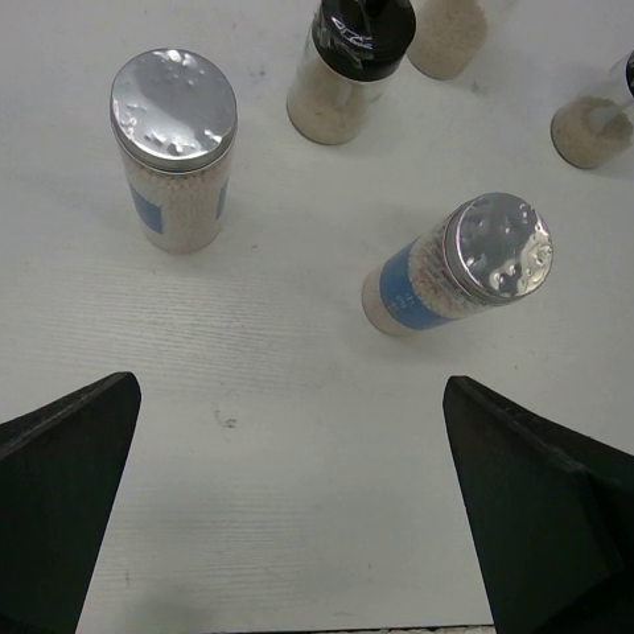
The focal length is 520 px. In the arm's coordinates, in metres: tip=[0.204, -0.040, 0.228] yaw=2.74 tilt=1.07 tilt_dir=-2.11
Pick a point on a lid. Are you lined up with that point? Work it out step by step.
Lid: pixel (173, 102)
Going straight down, the gripper lands at: (228, 402)
Gap right in the image ≈ -0.040 m
Gap up in the image ≈ 0.128 m
Image right, in the arm's axes = (cos(yaw), sin(yaw)) = (cos(2.74), sin(2.74)) = (-0.920, 0.391)
Image up, in the arm's axes = (-sin(yaw), cos(yaw)) = (-0.391, -0.920)
Move = gap right · image right + gap up · image up = -0.040 · (-0.920, 0.391) + 0.128 · (-0.391, -0.920) = (-0.013, -0.133) m
Goal = tip + move = (0.204, -0.040) + (-0.013, -0.133) = (0.191, -0.173) m
Length of the move = √((-0.013)² + (-0.133)²) = 0.134 m
Lined up (within 0.02 m)? 0.134 ≥ 0.02, so no
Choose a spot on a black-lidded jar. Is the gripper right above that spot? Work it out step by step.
Black-lidded jar: pixel (358, 38)
Going straight down, the gripper lands at: (228, 402)
Gap right in the image ≈ 0.060 m
Gap up in the image ≈ 0.208 m
Image right, in the arm's axes = (cos(yaw), sin(yaw)) = (cos(2.74), sin(2.74)) = (-0.920, 0.391)
Image up, in the arm's axes = (-sin(yaw), cos(yaw)) = (-0.391, -0.920)
Move = gap right · image right + gap up · image up = 0.060 · (-0.920, 0.391) + 0.208 · (-0.391, -0.920) = (-0.137, -0.168) m
Goal = tip + move = (0.204, -0.040) + (-0.137, -0.168) = (0.067, -0.208) m
Length of the move = √((-0.137)² + (-0.168)²) = 0.217 m
Lined up (within 0.02 m)? 0.217 ≥ 0.02, so no
